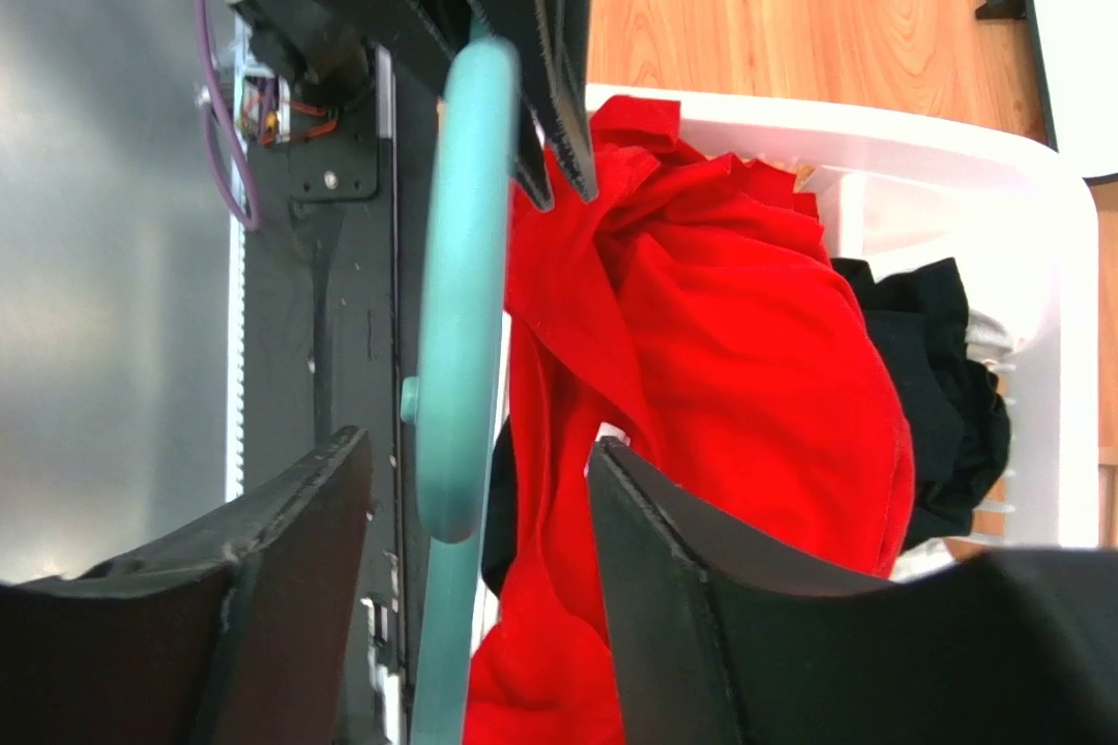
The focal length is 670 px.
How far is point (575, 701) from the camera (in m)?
0.286
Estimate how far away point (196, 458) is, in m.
0.510
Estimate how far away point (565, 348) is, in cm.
28.4
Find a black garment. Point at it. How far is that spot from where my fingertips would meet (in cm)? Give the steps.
Where the fingertips would meet: at (478, 447), depth: about 14.9 cm
Black garment: at (915, 303), depth: about 37.5 cm
Forward = object depth - fingertip depth = 37.5 - 14.9 = 22.6 cm
Right of the fingertips: about 24.7 cm
Down from the fingertips: about -5.5 cm
Straight-line distance = sqrt(forward^2 + right^2 + down^2) = sqrt(22.6^2 + 24.7^2 + (-5.5)^2) = 33.9 cm
